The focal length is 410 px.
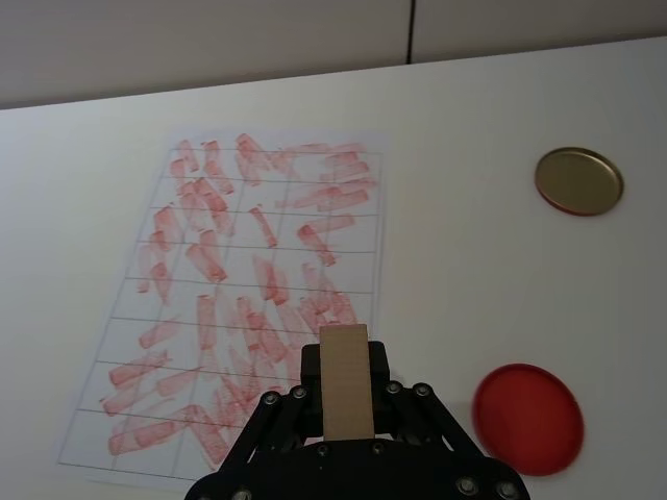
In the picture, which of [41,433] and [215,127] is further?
[215,127]

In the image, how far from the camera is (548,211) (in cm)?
32.2

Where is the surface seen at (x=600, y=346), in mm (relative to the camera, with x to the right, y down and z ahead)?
(181, 65, 274)

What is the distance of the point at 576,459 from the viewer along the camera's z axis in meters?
0.243

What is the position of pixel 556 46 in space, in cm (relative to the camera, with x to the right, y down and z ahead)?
(23.1, -21.0, 41.8)

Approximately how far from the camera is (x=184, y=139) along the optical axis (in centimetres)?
38.3

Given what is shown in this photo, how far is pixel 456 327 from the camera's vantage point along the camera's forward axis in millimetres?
287

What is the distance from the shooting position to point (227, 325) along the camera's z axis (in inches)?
11.75

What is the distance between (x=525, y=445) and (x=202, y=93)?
1.330 ft

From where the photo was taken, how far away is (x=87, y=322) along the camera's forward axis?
0.308 metres

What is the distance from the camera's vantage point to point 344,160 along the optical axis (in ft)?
1.173

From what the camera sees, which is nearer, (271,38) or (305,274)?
(305,274)

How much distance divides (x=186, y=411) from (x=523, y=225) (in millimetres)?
282

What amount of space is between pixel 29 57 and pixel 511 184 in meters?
0.476

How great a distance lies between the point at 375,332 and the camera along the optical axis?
0.289 meters

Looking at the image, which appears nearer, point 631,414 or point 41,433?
point 631,414

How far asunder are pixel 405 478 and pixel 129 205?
0.326 m

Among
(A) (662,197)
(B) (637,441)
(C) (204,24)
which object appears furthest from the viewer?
(C) (204,24)

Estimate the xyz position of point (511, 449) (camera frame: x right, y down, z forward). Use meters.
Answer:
(0.109, 0.121, 0.246)

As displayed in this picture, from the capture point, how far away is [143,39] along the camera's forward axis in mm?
396

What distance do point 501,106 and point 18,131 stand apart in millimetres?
469

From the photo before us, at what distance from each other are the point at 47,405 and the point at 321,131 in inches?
11.86

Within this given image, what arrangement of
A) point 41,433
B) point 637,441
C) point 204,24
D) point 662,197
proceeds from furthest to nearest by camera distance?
point 204,24 → point 662,197 → point 41,433 → point 637,441
